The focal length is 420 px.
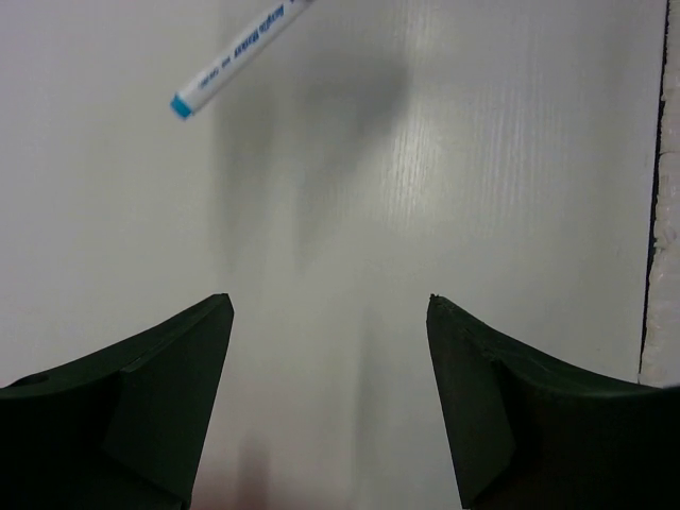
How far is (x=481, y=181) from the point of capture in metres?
0.31

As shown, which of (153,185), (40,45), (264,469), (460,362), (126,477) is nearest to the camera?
(126,477)

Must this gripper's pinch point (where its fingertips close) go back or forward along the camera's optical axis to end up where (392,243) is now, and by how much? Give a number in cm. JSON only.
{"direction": "forward", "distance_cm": 18.1}

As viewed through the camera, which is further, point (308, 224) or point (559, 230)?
point (308, 224)

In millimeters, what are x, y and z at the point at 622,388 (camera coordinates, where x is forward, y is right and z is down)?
(69, 47, 22)

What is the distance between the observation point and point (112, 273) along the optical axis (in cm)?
39.6

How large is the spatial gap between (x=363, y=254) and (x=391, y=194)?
5.2 cm

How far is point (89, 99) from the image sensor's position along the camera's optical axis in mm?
400

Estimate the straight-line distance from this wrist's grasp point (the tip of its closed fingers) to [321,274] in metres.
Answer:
0.20

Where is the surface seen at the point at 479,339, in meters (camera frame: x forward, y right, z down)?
(0.101, 0.033, 0.020)

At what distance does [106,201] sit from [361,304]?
265 millimetres

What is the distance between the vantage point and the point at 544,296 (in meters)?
0.30

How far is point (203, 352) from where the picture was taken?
124 mm

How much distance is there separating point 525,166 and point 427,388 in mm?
184

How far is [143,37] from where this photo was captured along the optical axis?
38.5 cm

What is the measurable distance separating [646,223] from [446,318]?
0.25m

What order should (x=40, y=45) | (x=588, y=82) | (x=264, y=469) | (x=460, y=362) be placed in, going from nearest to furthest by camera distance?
(x=460, y=362)
(x=588, y=82)
(x=264, y=469)
(x=40, y=45)

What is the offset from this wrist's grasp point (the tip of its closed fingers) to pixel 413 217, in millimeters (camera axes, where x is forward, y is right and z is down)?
(177, 61, -48)

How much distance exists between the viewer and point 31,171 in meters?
0.42

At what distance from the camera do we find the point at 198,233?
373 millimetres

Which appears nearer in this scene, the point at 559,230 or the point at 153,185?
the point at 559,230

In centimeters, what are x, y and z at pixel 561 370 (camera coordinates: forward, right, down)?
(8.1, 4.3, 2.2)

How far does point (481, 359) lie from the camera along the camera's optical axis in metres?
0.09

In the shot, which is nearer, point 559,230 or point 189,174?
point 559,230

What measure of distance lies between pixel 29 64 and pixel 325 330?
0.40m

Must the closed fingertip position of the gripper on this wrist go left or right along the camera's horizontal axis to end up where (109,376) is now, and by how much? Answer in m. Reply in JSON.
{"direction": "left", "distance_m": 0.037}

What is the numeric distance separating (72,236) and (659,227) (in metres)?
0.50
